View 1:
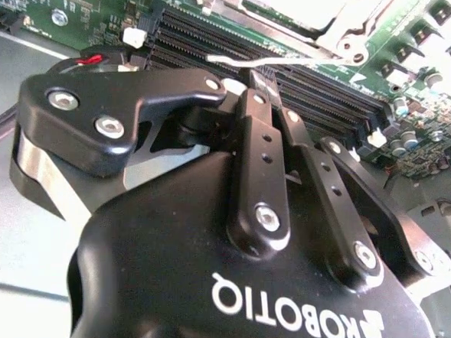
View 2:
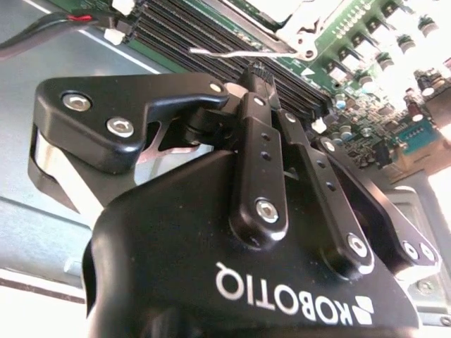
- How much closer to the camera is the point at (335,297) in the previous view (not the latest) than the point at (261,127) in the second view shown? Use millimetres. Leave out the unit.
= 35
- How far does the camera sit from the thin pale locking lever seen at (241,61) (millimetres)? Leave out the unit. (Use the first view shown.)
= 150
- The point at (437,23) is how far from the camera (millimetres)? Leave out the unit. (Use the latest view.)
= 150
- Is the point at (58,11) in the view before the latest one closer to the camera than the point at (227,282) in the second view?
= no
